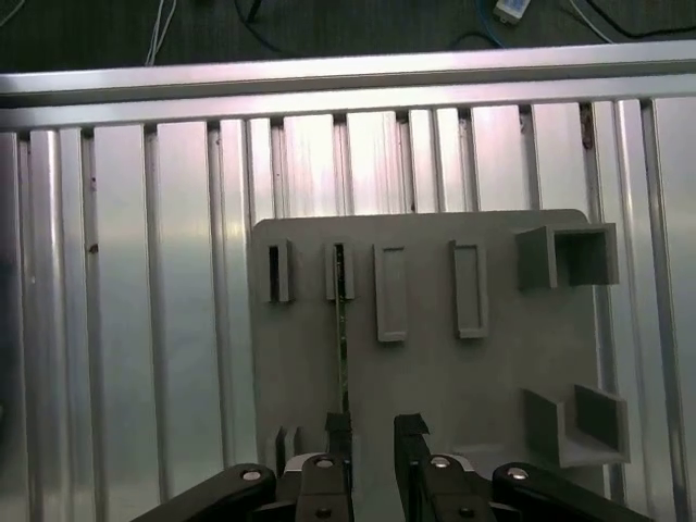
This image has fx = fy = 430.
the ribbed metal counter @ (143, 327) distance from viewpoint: 265 mm
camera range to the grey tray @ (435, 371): 258 mm
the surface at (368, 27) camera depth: 1127 mm
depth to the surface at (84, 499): 259 mm
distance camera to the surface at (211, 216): 271 mm
